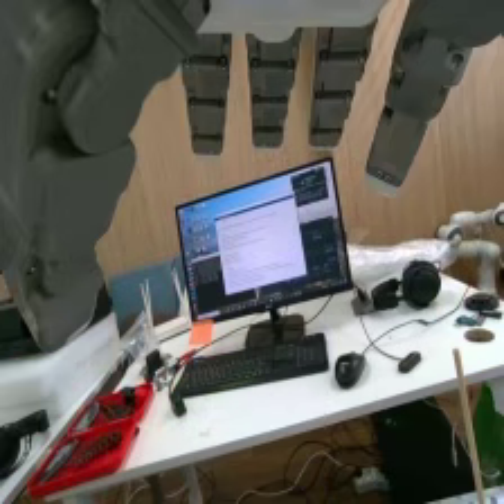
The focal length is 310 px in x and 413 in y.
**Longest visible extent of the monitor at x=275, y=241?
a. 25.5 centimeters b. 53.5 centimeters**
b

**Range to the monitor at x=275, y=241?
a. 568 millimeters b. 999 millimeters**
b

